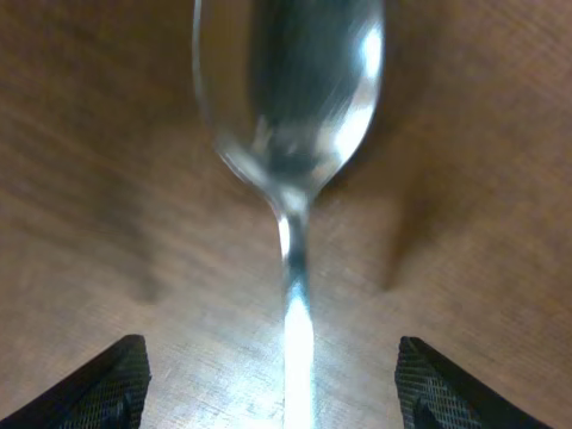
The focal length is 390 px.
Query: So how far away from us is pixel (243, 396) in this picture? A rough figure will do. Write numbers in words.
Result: twelve centimetres
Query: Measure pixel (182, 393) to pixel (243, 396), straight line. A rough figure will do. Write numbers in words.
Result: two centimetres
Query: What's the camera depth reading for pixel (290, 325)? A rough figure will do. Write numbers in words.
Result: eleven centimetres
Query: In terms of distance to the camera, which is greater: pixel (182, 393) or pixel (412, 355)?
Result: pixel (182, 393)
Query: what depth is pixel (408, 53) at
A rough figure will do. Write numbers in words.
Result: ten centimetres
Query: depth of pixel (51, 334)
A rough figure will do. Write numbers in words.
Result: eleven centimetres
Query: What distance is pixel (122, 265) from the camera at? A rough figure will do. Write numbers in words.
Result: ten centimetres
